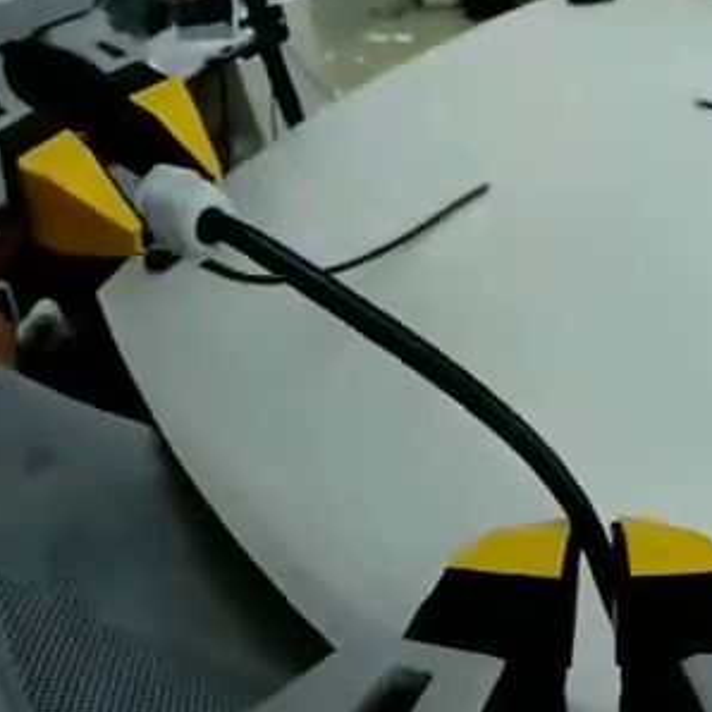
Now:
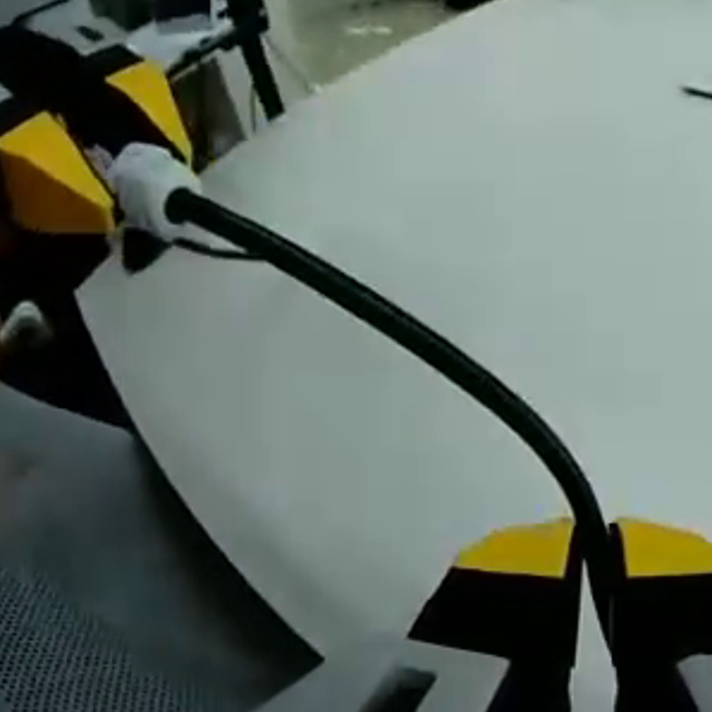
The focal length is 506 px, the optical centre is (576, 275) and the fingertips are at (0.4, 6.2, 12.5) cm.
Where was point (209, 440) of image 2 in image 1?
[228, 440]
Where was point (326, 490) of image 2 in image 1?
[339, 489]
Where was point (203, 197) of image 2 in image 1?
[233, 217]
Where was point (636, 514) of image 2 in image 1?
[638, 514]
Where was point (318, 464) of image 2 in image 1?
[332, 464]
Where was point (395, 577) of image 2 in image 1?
[402, 571]
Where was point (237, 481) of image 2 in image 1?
[255, 479]
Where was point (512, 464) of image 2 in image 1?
[514, 466]
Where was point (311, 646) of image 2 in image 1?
[323, 636]
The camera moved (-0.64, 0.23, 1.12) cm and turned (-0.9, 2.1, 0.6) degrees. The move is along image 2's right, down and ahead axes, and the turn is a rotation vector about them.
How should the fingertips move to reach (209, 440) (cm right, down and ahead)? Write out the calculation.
Same point in image 1: (228, 440)
Lens distortion: too large to triangulate
Depth by eye ~ 23.9 cm
Right of the camera ~ -22.7 cm
Down from the camera ~ 10.2 cm
From the fingertips = (right, down, depth) - fingertips = (-22.7, 10.2, 23.9) - (0.4, 6.2, 12.5) = (-23.1, 4.0, 11.4) cm
If I closed now, would that point be between the fingertips? no
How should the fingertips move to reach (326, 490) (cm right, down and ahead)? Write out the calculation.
Same point in image 1: (339, 489)
Lens distortion: too large to triangulate
Depth by eye ~ 22.3 cm
Right of the camera ~ -13.1 cm
Down from the camera ~ 11.2 cm
From the fingertips = (right, down, depth) - fingertips = (-13.1, 11.2, 22.3) - (0.4, 6.2, 12.5) = (-13.5, 5.0, 9.8) cm
If I closed now, would that point be between the fingertips? no
